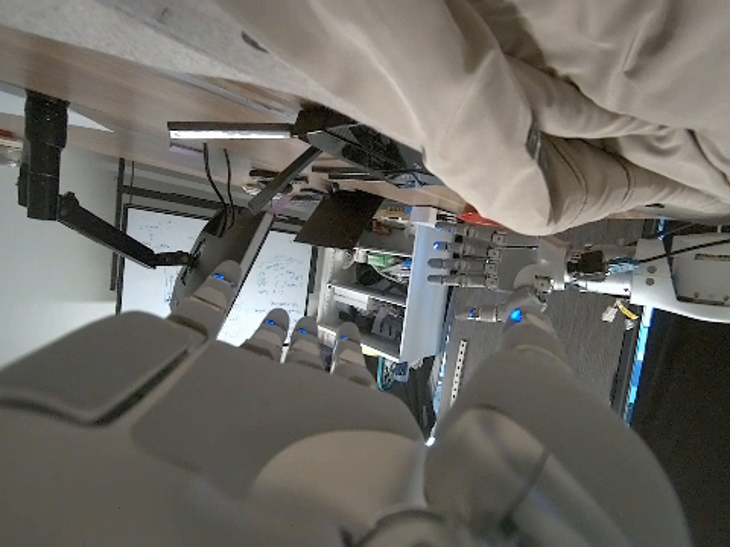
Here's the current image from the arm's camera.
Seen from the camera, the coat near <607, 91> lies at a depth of 6.7 inches.
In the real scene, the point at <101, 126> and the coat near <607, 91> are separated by 34.3 inches, point to point.
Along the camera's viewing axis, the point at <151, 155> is 39.5 inches out.
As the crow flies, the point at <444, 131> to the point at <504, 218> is 3.4 inches.
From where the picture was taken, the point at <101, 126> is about 27.8 inches away.
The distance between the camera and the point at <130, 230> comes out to 72.0 inches.
